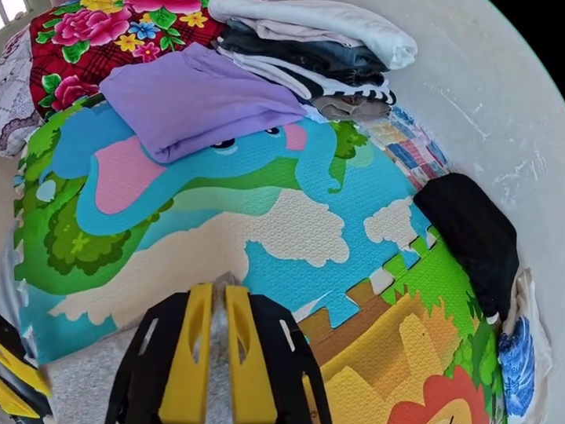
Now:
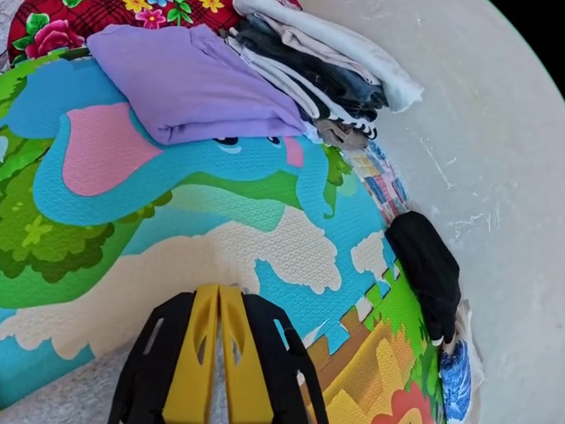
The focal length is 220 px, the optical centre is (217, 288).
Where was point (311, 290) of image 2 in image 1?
[308, 264]
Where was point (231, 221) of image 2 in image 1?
[223, 212]
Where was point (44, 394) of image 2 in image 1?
[79, 354]
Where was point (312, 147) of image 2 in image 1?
[318, 127]
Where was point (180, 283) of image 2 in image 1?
[182, 268]
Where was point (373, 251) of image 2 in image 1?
[396, 220]
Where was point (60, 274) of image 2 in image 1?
[95, 269]
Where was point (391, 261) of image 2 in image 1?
[422, 229]
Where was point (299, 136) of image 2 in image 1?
[301, 120]
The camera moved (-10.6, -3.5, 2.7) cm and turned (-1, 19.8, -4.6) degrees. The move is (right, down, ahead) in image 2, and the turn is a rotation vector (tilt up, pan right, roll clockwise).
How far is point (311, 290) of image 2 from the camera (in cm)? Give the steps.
Same point in image 1: (308, 264)
Lens distortion: small
With the camera's turn undone = (308, 264) rotated by (1, -19.8, 4.6) degrees = (229, 266)
Disparity in x = 229 − 311 = -82 px
Pixels from centre = 229 − 217 = 12 px
Depth = (focal length × move right − pixels from centre × move ahead) ÷ disparity = (220 × (-10.6) − 12 × 2.7) ÷ (-82) = (-2332 − 32.4) ÷ (-82) = -2364.4 ÷ (-82) = 28.8 cm
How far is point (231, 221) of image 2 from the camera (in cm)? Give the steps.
Same point in image 1: (223, 212)
Lens distortion: small
With the camera's turn undone = (223, 212) rotated by (1, -19.8, 4.6) degrees = (151, 202)
Disparity in x = 151 − 231 = -80 px
Pixels from centre = 151 − 217 = -66 px
Depth = (focal length × move right − pixels from centre × move ahead) ÷ disparity = (220 × (-10.6) − (-66) × 2.7) ÷ (-80) = (-2332 − (-178.2)) ÷ (-80) = -2153.8 ÷ (-80) = 26.9 cm
